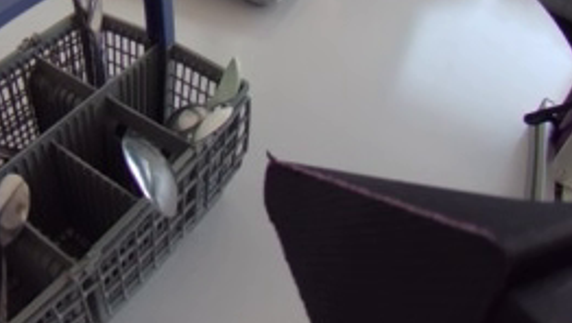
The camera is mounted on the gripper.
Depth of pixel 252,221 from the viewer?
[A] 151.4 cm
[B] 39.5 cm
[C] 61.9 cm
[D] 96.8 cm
[B] 39.5 cm

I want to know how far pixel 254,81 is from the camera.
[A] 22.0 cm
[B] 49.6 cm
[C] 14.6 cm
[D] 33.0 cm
[B] 49.6 cm

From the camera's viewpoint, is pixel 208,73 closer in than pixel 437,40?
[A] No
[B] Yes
[B] Yes

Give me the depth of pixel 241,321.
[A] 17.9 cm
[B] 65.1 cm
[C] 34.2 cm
[C] 34.2 cm

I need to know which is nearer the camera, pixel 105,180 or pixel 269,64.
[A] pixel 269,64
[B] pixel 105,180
[B] pixel 105,180

